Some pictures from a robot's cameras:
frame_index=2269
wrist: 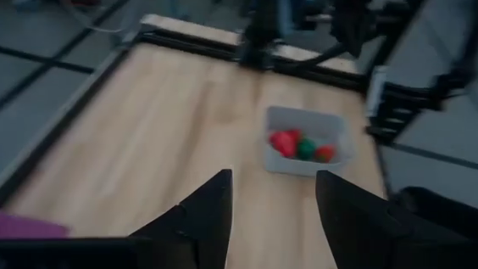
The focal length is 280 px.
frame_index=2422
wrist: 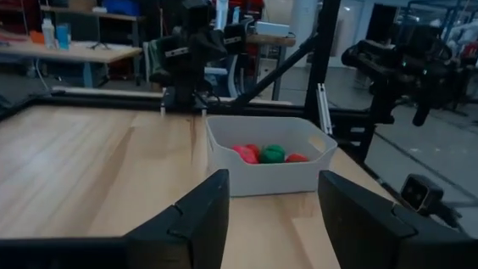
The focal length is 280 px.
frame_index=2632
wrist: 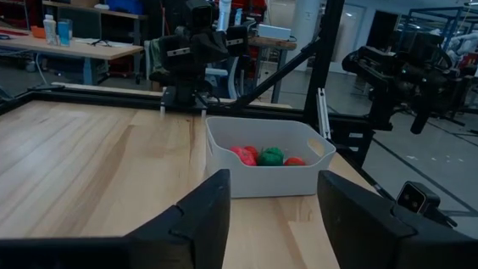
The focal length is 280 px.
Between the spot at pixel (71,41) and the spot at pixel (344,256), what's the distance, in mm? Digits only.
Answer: 2726
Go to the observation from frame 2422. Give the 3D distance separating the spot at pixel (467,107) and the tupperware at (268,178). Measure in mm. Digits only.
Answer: 6022
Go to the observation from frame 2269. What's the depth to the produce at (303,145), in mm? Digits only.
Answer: 622
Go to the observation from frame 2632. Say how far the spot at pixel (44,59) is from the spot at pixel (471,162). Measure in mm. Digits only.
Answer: 5344
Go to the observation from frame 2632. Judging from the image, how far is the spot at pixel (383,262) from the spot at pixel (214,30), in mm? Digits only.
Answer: 575
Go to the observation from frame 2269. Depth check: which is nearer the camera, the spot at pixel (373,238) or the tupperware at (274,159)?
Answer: spot at pixel (373,238)
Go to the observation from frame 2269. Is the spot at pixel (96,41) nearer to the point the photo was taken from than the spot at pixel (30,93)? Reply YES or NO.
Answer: NO
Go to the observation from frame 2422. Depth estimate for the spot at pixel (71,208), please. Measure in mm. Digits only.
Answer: 354
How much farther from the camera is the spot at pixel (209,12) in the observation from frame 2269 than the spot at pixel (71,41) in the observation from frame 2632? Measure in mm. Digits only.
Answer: 653
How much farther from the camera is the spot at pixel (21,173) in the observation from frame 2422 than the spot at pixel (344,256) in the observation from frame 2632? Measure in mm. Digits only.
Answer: 334
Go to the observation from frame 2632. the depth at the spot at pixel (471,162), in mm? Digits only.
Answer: 3168
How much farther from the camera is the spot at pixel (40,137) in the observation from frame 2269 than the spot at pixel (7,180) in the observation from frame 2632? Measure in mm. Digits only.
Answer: 183
